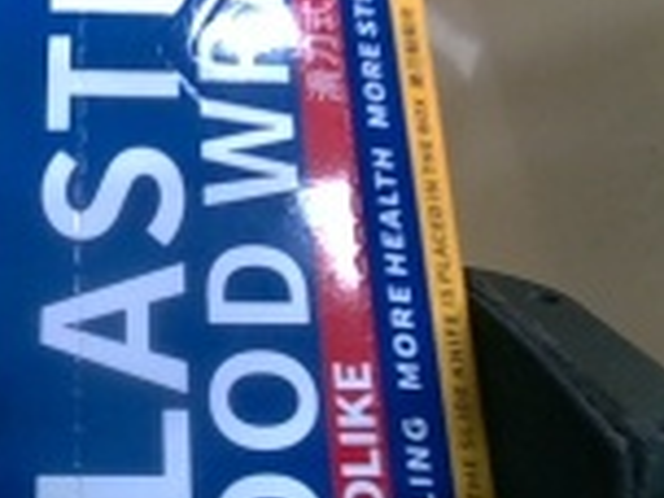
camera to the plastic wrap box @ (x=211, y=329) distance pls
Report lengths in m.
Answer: Maybe 0.093 meters.
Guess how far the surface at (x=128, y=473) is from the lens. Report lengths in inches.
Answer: About 3.4 inches from the camera.
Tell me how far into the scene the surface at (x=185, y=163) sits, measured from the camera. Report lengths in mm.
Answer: Roughly 101 millimeters.
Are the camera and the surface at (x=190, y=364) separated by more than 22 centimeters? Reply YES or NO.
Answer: NO
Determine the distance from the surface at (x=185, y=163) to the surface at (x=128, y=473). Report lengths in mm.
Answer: Close to 34 millimeters.
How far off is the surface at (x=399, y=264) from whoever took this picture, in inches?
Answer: Depth: 4.0 inches.
